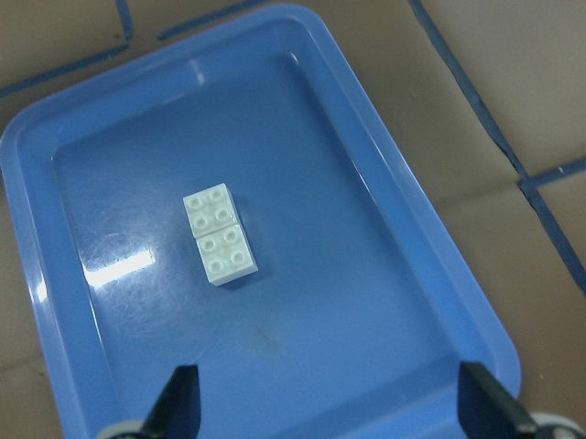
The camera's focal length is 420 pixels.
(1) I'm trying to figure out if the surface at (258, 115) or the surface at (379, 170) is closer to the camera. Which?
Solution: The surface at (379, 170).
(2) how far between the surface at (137, 98) and the surface at (431, 106)
Solution: ~0.232m.
(3) the depth at the surface at (137, 98)?
Solution: ~0.339m.
(4) What depth would a depth sensor at the camera report for the surface at (174, 215)?
Solution: ~0.317m.
(5) Give me the range from the camera to the surface at (431, 106).
Solution: ~0.325m.
(6) The surface at (454, 212) is how far from the camera?
Solution: ~0.298m.
(7) Work out how far the surface at (513, 208) is from the camera's viewpoint.
Solution: ~0.295m.
